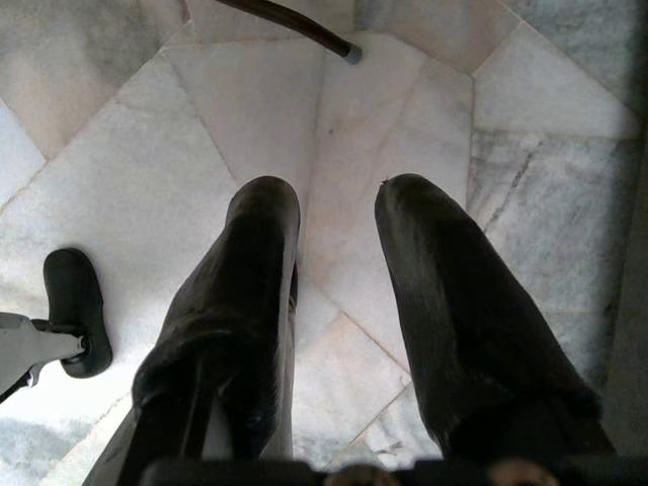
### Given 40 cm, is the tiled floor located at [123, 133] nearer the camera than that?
no

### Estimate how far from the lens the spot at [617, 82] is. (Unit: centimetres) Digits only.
65.4

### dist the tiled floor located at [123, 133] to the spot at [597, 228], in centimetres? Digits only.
77.4

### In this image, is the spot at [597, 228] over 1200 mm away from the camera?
no

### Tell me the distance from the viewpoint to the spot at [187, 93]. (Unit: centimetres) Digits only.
60.9

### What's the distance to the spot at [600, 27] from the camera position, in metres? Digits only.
0.649

